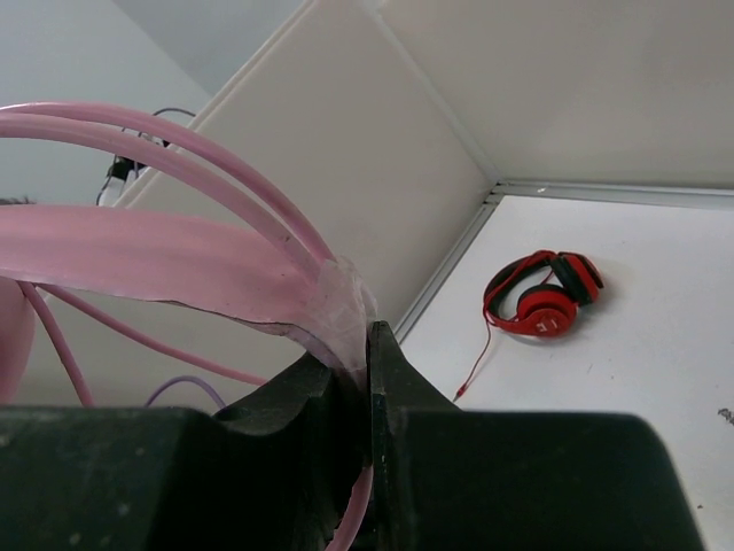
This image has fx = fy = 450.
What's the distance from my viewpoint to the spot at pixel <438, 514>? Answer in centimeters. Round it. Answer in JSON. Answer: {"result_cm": 3}
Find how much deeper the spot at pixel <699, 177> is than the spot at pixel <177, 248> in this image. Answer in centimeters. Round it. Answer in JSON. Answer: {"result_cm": 61}
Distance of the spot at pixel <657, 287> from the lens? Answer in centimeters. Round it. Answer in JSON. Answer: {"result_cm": 67}
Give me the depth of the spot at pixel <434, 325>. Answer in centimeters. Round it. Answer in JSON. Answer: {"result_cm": 92}
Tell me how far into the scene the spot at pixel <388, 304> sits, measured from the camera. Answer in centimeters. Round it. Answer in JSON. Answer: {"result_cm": 101}
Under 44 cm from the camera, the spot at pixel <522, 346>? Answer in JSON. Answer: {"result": false}
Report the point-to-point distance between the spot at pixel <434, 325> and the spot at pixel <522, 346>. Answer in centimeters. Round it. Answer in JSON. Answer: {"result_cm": 21}
